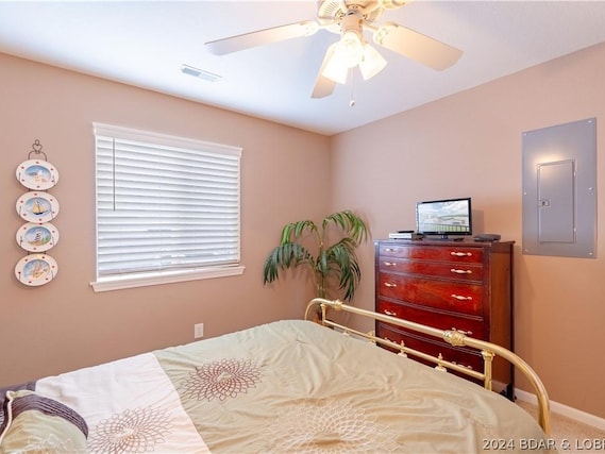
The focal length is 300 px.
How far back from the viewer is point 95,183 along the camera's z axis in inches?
96.1

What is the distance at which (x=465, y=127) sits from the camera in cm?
268

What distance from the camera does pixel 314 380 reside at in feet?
4.46

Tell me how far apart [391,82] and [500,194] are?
4.19 feet

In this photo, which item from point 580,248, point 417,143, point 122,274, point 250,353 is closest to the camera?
point 250,353

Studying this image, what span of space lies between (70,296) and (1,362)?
55 cm

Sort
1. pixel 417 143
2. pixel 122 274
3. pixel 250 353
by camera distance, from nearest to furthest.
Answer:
pixel 250 353 < pixel 122 274 < pixel 417 143

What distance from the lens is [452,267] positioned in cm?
227

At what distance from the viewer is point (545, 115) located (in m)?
2.24

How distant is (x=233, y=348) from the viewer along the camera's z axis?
1.74m

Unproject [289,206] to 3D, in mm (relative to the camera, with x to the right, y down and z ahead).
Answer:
(-150, -240, 3630)

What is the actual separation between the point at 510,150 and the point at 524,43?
0.76 metres

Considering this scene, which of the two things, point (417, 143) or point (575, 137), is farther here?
point (417, 143)

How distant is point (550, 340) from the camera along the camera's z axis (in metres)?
2.23

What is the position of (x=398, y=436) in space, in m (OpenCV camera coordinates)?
(0.31, 0.68, 0.98)

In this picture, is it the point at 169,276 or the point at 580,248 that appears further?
the point at 169,276

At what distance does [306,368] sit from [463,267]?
1411 millimetres

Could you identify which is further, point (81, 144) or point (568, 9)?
point (81, 144)

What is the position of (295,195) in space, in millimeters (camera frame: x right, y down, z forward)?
(-88, -384, 3671)

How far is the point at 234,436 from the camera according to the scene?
3.33 feet

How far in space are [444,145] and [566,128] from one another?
88cm

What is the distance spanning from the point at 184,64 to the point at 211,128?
2.64ft

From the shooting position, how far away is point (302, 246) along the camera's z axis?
374 cm
